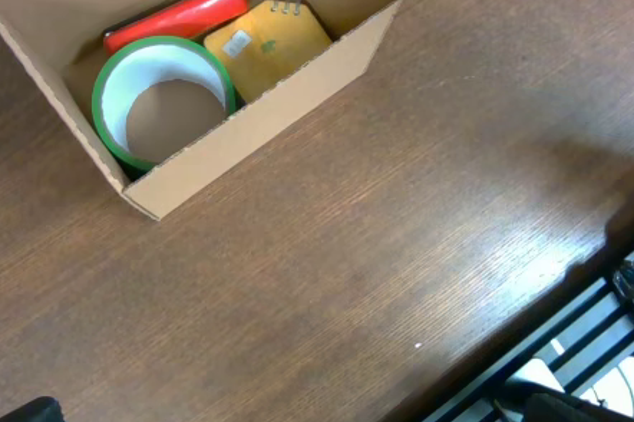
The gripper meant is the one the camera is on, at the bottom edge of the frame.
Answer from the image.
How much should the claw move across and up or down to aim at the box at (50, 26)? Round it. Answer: 16 centimeters to the left, 7 centimeters up
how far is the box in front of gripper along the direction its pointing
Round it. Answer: 26 centimeters
